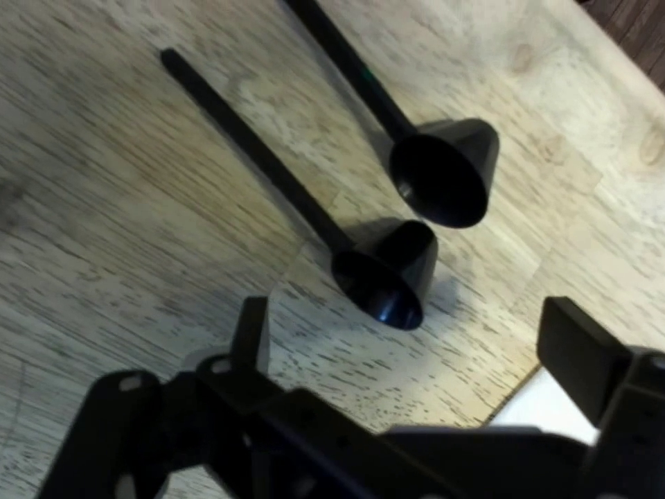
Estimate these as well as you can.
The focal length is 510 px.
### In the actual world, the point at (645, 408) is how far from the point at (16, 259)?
About 16.3 centimetres.

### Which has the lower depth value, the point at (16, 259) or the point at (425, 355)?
The point at (16, 259).

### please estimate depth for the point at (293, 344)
About 17.6 centimetres.

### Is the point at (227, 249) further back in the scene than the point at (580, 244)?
No.

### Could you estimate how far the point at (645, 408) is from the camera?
About 9.5 centimetres.

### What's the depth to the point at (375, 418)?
About 18.8 centimetres.

